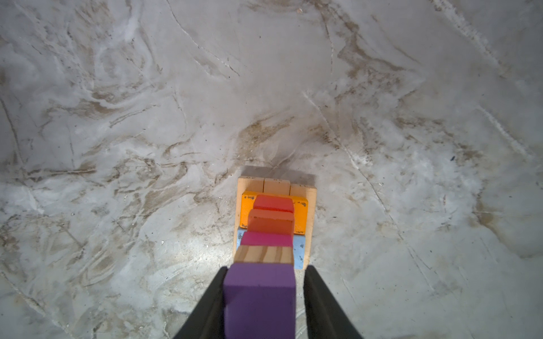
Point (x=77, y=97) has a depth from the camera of 19.5 cm.
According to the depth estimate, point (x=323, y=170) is 18.8 cm from the camera.
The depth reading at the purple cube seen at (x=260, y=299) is 7.6 cm.
